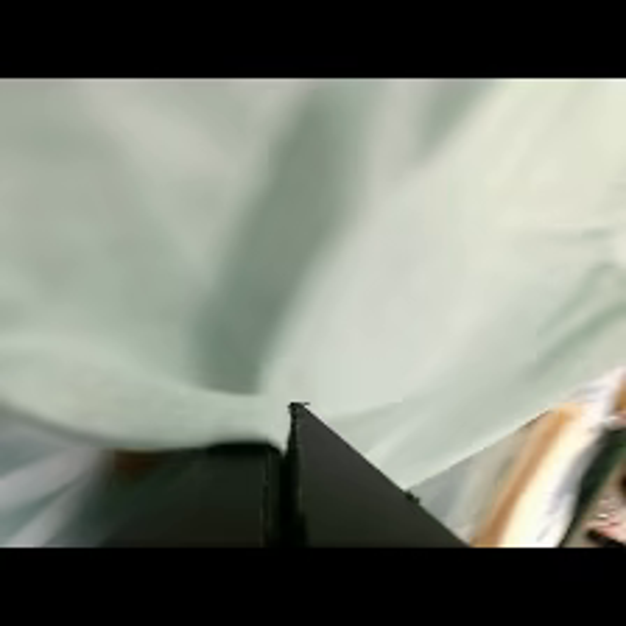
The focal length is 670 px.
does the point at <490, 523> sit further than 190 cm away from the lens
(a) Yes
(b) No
(b)
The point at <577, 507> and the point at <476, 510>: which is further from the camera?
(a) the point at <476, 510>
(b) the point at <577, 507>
(b)
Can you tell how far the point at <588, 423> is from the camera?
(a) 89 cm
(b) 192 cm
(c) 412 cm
(a)
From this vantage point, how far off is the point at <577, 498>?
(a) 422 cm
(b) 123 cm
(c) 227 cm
(b)
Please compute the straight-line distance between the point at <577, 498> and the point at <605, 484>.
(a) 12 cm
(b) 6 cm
(b)
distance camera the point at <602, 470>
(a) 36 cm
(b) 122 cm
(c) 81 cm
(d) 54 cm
(b)
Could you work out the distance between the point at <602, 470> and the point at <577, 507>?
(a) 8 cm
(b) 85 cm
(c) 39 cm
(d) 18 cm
(a)
